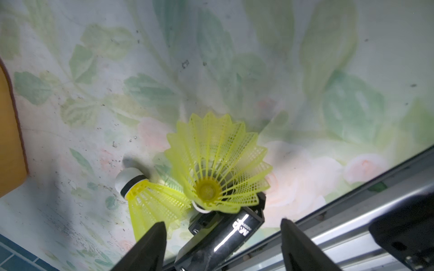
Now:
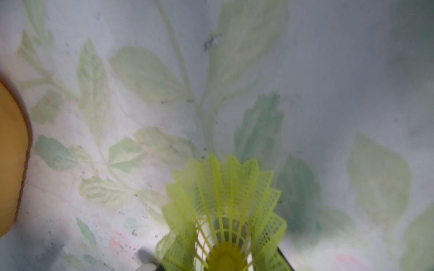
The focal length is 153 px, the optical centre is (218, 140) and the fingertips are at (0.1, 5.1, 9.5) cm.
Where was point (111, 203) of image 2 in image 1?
[89, 121]
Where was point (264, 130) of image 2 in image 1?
out of view
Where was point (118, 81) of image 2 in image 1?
out of view
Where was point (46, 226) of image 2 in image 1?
[51, 167]
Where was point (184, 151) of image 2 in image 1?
[123, 41]
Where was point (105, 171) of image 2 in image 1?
[73, 89]
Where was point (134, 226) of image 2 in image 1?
[112, 138]
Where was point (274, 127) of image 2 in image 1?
out of view
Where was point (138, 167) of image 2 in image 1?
[96, 74]
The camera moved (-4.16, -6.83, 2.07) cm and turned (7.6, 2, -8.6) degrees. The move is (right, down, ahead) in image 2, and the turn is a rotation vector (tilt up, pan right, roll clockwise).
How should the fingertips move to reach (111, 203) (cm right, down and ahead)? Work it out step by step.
In image 1: (89, 121)
Lens distortion: small
Without the rotation = (89, 121) rotated by (-7.6, -2, 8.6) degrees = (85, 121)
Disparity in y = 121 - 203 = -82 px
Pixels from centre = 121 - 140 = -19 px
Depth = (focal length × move down - pixels from centre × move ahead) / disparity = (153 × (-6.83) - (-19) × 2.07) / (-82) = (-1044.99 - (-39.33)) / (-82) = -1005.66 / (-82) = 12.3 cm
Right of the camera ≈ -8.7 cm
Down from the camera ≈ 4.7 cm
Offset = (right, down, depth) - fingertips = (-8.7, 4.7, 12.3) - (0.1, 5.1, 9.5) = (-8.8, -0.4, 2.8) cm
If I closed now, would that point be between the fingertips? no
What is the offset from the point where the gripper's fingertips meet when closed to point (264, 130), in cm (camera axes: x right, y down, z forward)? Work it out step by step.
In image 1: out of view, so can't triangulate
Depth ≈ 7.9 cm
Right of the camera = (x - centre x) × depth / focal length = (264 - 218) × 7.9 / 153 = 2.4 cm
Down from the camera = (y - centre y) × depth / focal length = (130 - 140) × 7.9 / 153 = -0.5 cm
Offset = (right, down, depth) - fingertips = (2.4, -0.5, 7.9) - (0.1, 5.1, 9.5) = (2.3, -5.6, -1.6) cm
If I closed now, would that point be between the fingertips? no
